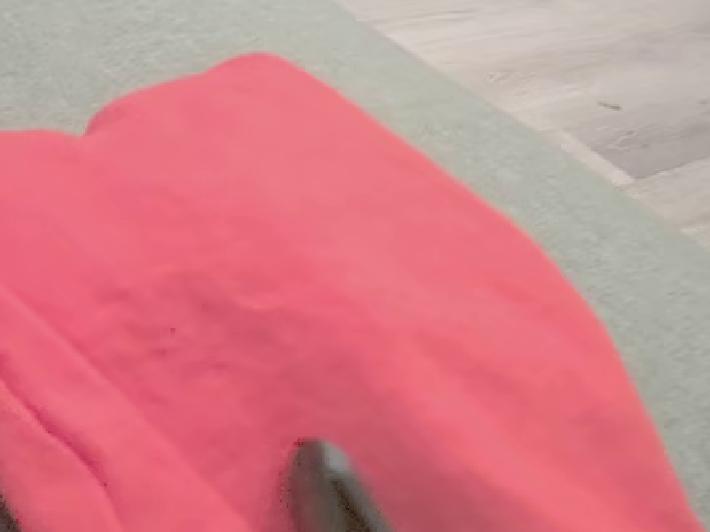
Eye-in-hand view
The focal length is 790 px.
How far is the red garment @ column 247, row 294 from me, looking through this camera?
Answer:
That's 0.111 m.
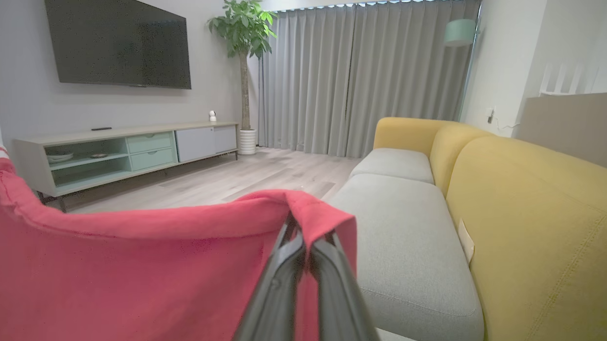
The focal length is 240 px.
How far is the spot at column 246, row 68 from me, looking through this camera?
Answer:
That's 3.438 m.
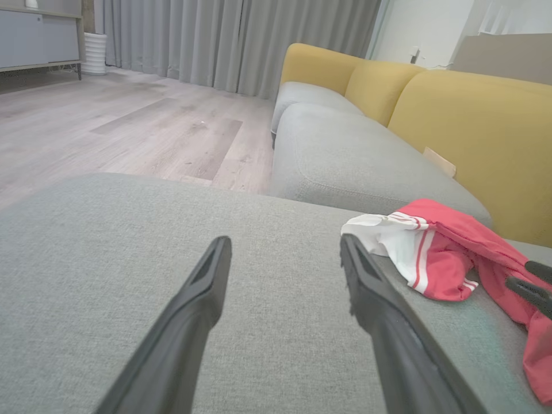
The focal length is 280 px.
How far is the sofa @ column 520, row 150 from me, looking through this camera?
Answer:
That's 0.722 m.
